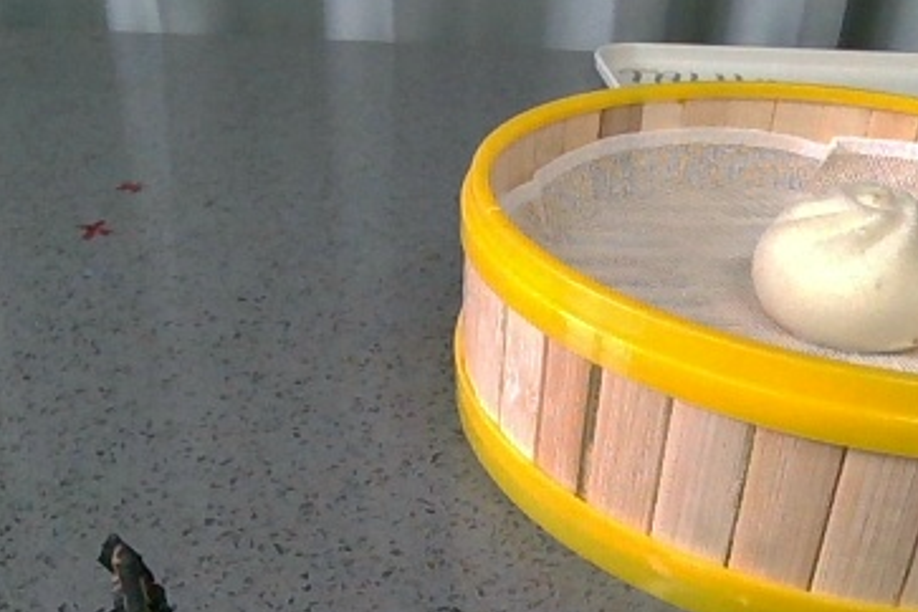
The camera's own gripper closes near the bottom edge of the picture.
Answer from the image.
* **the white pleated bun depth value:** 26 cm
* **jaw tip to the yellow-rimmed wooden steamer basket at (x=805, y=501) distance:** 11 cm
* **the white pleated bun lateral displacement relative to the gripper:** 8 cm right
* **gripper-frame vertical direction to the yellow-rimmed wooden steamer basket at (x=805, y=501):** down
